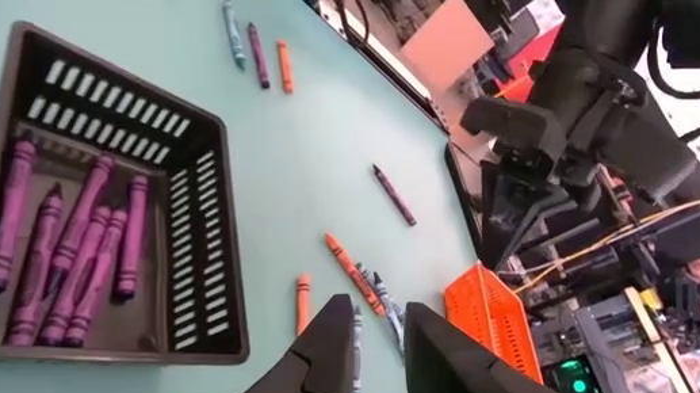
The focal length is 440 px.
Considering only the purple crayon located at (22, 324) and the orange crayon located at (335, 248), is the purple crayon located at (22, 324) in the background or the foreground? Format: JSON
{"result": "the foreground"}

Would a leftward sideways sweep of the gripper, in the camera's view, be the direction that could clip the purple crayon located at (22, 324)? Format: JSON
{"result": "yes"}

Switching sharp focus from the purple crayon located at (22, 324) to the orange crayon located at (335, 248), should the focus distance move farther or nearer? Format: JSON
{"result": "farther"}

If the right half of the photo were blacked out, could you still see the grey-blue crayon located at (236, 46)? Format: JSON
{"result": "yes"}

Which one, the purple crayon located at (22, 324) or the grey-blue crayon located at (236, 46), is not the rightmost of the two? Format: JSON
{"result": "the purple crayon"}

